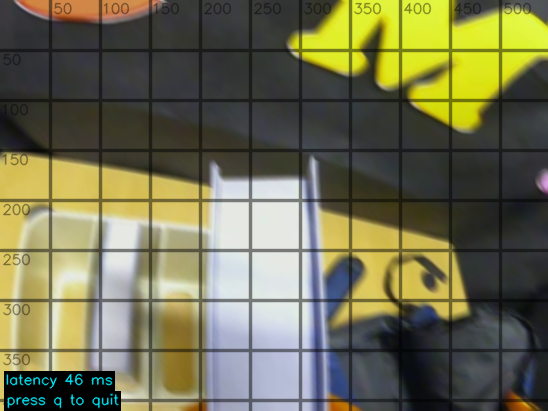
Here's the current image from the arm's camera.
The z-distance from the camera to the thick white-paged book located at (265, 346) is 97 mm.
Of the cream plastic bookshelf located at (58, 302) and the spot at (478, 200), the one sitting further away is the spot at (478, 200).
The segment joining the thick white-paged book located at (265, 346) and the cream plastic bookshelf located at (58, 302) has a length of 479 mm.
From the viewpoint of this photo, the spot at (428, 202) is 671 mm away.
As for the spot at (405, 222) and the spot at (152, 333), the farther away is the spot at (405, 222).
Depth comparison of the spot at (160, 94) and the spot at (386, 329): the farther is the spot at (386, 329).
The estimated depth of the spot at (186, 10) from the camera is 346 mm.
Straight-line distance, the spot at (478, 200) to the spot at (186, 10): 660 mm.
